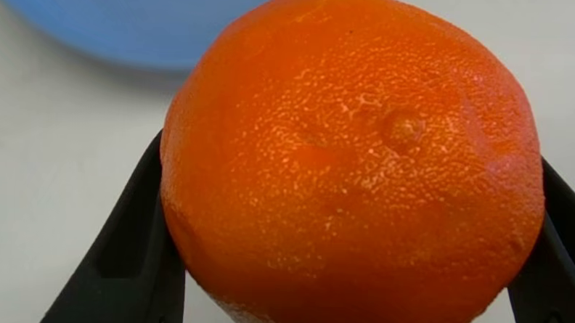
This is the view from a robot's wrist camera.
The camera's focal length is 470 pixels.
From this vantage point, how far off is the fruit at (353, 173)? ~6.2 centimetres.
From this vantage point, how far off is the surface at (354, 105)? ~6.5 centimetres.
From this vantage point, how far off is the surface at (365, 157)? ~6.3 centimetres.
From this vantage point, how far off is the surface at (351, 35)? ~7.0 centimetres.
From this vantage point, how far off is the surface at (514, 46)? ~24.9 centimetres.
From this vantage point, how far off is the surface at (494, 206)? ~6.5 centimetres.
